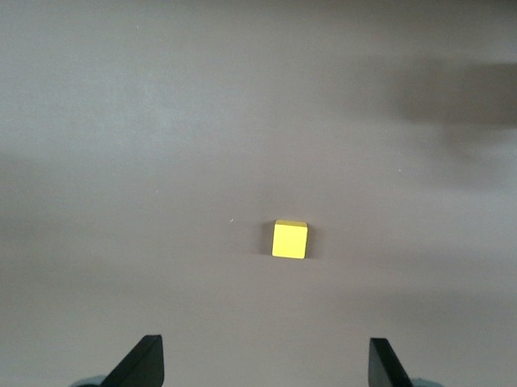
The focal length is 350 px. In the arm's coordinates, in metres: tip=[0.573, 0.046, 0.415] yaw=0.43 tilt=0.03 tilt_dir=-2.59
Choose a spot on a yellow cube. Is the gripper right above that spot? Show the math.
Yellow cube: pixel (288, 244)
Where the gripper would land: (289, 229)
Error right in the picture ≈ -0.001 m
Error up in the picture ≈ -0.024 m
Picture right, in the arm's axes = (cos(yaw), sin(yaw)) = (cos(0.43), sin(0.43)) = (0.909, 0.417)
Picture up, in the arm's axes = (-sin(yaw), cos(yaw)) = (-0.417, 0.909)
Move = error right × picture right + error up × picture up = -0.001 × (0.909, 0.417) + (-0.024) × (-0.417, 0.909) = (0.009, -0.022) m
New position = tip + move = (0.573, 0.046) + (0.009, -0.022) = (0.582, 0.024) m
Distance to move = √(0.009² + (-0.022)²) = 0.024 m
Lined up (within 0.02 m)? 0.024 ≥ 0.02, so no
